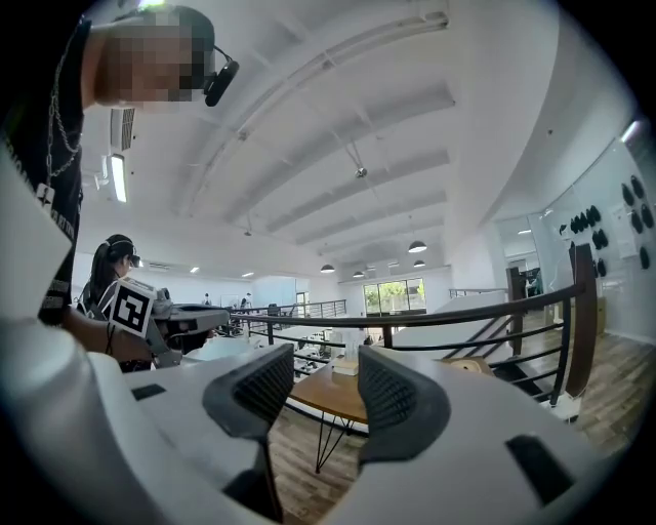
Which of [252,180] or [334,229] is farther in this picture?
[334,229]

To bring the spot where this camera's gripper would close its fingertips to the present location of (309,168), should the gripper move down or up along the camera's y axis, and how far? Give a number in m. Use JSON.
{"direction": "up", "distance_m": 1.919}

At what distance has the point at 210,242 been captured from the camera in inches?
168.10

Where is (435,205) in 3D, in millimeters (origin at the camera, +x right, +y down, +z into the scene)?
(3119, -1774, 3870)

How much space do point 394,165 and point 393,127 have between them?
44.45 inches

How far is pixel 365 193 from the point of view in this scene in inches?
139.77

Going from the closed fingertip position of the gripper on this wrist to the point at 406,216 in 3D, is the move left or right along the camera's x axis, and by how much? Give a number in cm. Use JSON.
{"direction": "right", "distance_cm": 248.4}

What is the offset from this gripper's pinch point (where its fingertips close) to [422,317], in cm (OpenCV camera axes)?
(62.9, 28.8, 80.3)

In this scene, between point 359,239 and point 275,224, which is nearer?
point 275,224

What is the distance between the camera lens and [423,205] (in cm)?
380.7

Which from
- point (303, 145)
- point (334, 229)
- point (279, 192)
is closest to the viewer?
point (303, 145)

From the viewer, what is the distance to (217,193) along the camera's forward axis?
9.174 feet

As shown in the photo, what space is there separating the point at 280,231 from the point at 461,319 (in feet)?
17.440

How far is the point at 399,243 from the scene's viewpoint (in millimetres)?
5889

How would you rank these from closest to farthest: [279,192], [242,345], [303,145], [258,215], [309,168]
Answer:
[242,345]
[303,145]
[309,168]
[279,192]
[258,215]

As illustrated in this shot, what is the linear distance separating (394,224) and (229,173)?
16.129ft

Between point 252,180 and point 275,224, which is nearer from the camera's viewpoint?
point 252,180

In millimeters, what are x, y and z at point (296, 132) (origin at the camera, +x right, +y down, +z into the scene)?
(-484, -2008, 1891)

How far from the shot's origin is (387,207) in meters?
4.267

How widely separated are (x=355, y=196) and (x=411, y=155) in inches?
63.39

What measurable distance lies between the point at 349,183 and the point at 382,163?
0.879m

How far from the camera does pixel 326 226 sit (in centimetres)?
526.1

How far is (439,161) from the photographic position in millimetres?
2423

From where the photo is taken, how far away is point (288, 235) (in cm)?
562.2

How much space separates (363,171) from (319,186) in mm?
1614

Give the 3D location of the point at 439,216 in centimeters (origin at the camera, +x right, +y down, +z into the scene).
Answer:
(377.2, -167.9, 452.6)

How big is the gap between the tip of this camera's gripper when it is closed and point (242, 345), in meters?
1.834
